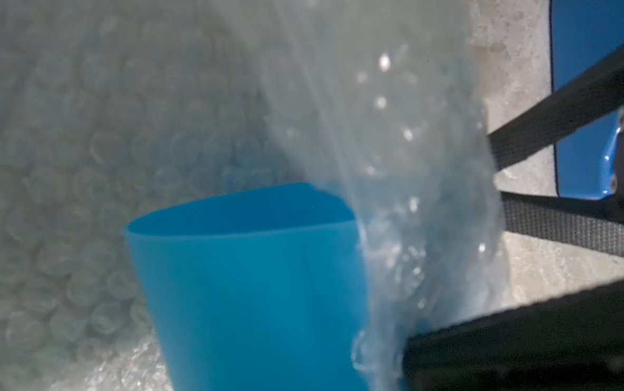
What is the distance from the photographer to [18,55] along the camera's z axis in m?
0.10

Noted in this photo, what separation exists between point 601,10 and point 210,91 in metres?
0.18

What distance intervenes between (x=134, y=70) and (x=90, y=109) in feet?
0.05

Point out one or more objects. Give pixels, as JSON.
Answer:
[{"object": "blue plastic stemmed goblet", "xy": [259, 335]}]

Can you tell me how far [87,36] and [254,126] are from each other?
52mm

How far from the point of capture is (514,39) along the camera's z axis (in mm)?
178

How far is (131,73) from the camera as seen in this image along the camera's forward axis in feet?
0.38

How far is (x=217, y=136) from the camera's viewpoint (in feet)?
0.41

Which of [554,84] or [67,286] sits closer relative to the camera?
[67,286]

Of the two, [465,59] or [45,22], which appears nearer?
[45,22]

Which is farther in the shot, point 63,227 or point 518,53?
point 518,53

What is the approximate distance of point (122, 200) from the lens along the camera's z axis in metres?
0.12

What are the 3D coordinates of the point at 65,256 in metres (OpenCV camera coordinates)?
(-0.074, 0.018, 0.110)

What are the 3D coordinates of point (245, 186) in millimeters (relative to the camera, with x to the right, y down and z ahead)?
(-24, -2, 130)

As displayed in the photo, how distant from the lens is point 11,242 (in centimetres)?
10.5

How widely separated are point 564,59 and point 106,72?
0.20m

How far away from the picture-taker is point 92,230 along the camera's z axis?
0.11 metres

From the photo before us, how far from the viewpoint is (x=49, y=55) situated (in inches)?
4.24
